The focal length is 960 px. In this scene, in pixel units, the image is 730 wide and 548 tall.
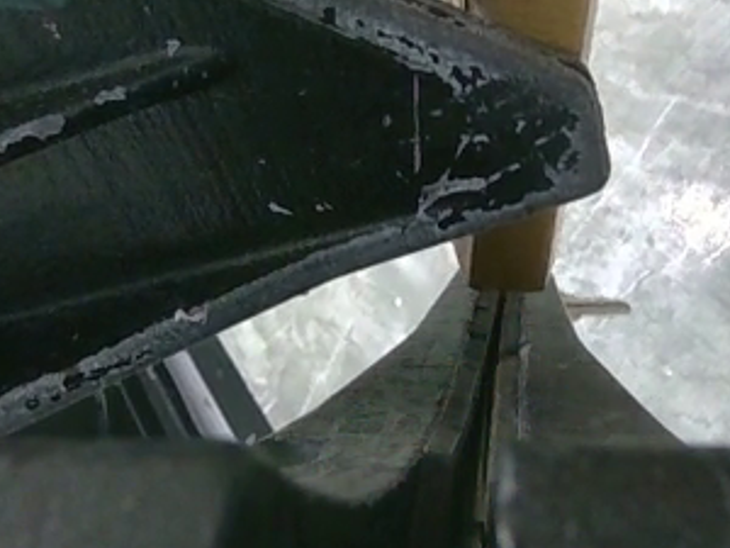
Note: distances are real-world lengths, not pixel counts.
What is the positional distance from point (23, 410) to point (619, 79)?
0.193 meters

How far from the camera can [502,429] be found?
8.4 centimetres

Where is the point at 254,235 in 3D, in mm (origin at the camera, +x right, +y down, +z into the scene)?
(-10, -4, 93)

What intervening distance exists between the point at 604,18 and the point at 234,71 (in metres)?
0.191

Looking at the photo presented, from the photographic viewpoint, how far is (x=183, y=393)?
1.433 feet

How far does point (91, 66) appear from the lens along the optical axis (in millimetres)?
83

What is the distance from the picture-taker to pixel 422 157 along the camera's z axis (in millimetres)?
87

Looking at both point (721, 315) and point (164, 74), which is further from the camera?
point (721, 315)

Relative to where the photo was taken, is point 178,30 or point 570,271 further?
point 570,271

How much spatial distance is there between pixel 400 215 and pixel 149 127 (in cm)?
2.3

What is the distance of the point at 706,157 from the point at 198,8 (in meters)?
0.174

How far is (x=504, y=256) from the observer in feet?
0.389

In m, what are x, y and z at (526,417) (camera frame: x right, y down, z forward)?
(0.014, 0.013, 0.086)

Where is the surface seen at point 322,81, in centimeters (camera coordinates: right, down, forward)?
(-0.4, -1.7, 8.4)

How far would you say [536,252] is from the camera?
0.117m

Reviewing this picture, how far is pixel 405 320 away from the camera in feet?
1.037

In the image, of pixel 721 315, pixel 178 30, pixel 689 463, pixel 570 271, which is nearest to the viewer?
pixel 689 463

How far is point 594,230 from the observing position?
252 millimetres

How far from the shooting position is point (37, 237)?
94 mm

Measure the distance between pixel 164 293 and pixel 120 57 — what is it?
2.3 cm

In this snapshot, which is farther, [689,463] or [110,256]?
[110,256]

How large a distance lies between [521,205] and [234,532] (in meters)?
0.058

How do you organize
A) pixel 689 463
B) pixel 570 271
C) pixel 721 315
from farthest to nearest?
pixel 570 271
pixel 721 315
pixel 689 463
